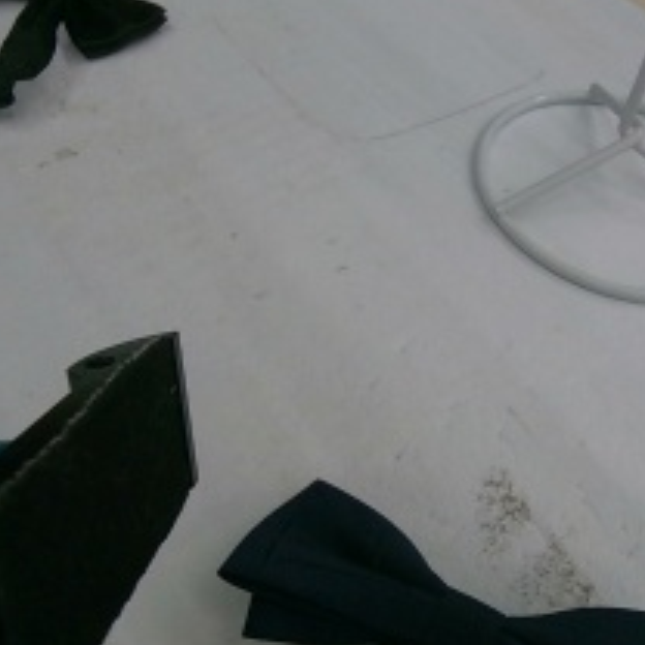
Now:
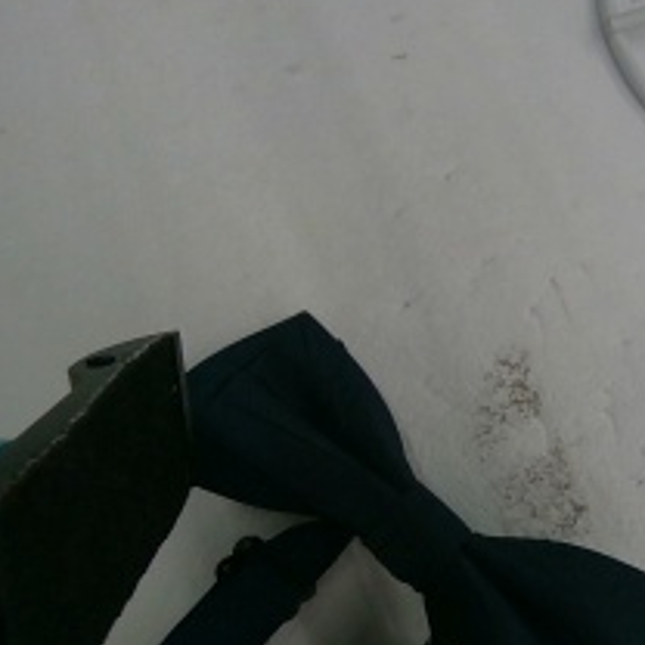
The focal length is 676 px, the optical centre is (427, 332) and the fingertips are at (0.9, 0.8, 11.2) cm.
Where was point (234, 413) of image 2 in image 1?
[285, 566]
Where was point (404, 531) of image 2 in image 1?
[451, 630]
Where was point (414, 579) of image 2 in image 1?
out of view
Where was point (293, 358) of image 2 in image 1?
[320, 516]
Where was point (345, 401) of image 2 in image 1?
[373, 539]
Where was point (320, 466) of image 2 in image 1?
[370, 590]
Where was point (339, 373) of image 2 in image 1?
[361, 519]
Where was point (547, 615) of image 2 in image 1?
out of view
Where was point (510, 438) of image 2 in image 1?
[512, 544]
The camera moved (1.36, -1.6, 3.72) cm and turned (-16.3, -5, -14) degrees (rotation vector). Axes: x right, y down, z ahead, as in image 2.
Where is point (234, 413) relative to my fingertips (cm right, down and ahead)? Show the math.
Same point in image 1: (285, 566)
Lens distortion: small
With the camera's turn undone = (285, 566) rotated by (16.3, 5, 14) degrees = (324, 334)
Shift in x = 324 − 234 = 90 px
Pixels from centre = 324 − 427 = -103 px
Depth = (focal length × move right − pixels from centre × move ahead) / shift = (676 × 1.36 − (-103) × 3.72) / 90 = (919.36 − (-383.16)) / 90 = 1302.52 / 90 = 14.5 cm
Right of the camera = (x − centre x) × depth / focal length = (234 − 427) × 14.5 / 676 = -4.1 cm
Down from the camera = (y − centre y) × depth / focal length = (413 − 332) × 14.5 / 676 = 1.7 cm
Offset = (right, down, depth) − fingertips = (-4.1, 1.7, 14.5) − (0.9, 0.8, 11.2) = (-5.0, 0.9, 3.3) cm
Between the fingers? no
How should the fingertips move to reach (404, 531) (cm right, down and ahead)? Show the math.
Same point in image 1: (451, 630)
Lens distortion: small
With the camera's turn undone = (451, 630) rotated by (16.3, 5, 14) degrees = (461, 427)
Shift in y = 427 − 531 = -104 px
Pixels from centre = 427 − 332 = 95 px
Depth = (focal length × move down − pixels from centre × move ahead) / shift = (676 × (-1.6) − 95 × 3.72) / (-104) = (-1081.6 − 353.4) / (-104) = -1435 / (-104) = 13.8 cm
Right of the camera = (x − centre x) × depth / focal length = (404 − 427) × 13.8 / 676 = -0.5 cm
Down from the camera = (y − centre y) × depth / focal length = (531 − 332) × 13.8 / 676 = 4.1 cm
Offset = (right, down, depth) − fingertips = (-0.5, 4.1, 13.8) − (0.9, 0.8, 11.2) = (-1.4, 3.3, 2.6) cm
Between the fingers? no
